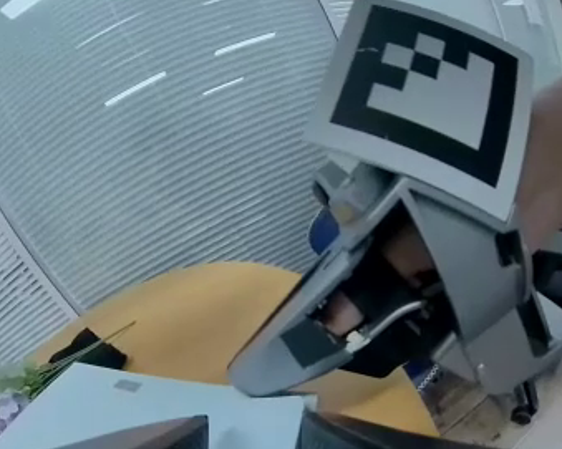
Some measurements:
Q1. Quick one: point column 257, row 227 nearer the lens than point column 242, row 439? Reply YES or NO.
A1. NO

Q2. Point column 29, row 277 vs point column 337, row 173: is the first one nearer the camera? Reply YES or NO.
A2. NO

Q3. Work out how far point column 257, row 227 is from point column 337, row 173. In centimetres, please.
A3. 61 centimetres

Q4. What's the depth to point column 294, row 264, in centimetres?
A4. 81 centimetres

Q5. How far does point column 226, row 171 lie from the point of view of this shot, in centimetres?
A5. 70 centimetres

Q6. Please tell me the depth of point column 166, row 179 as seen from the camera. In centimetres, please.
A6. 65 centimetres

Q7. Report the point-to-point distance between point column 166, row 179 and point column 294, row 264. In centimetres, please.
A7. 46 centimetres

Q8. How far is point column 226, row 171 away from point column 242, row 439, in centimetres?
A8. 67 centimetres

